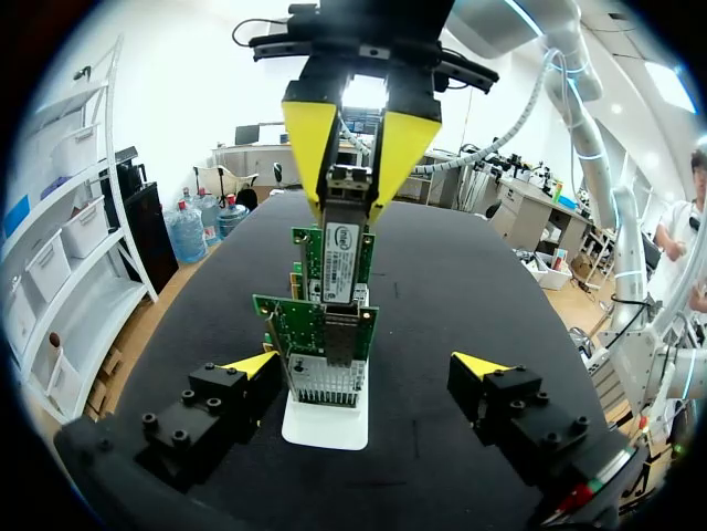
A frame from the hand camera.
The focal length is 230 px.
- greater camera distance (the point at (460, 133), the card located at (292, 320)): The point at (460, 133).
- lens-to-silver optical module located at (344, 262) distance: 9 cm.
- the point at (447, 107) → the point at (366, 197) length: 308 cm.
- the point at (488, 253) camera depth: 50 cm.
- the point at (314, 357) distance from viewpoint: 13 cm.
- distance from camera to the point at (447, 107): 221 cm.
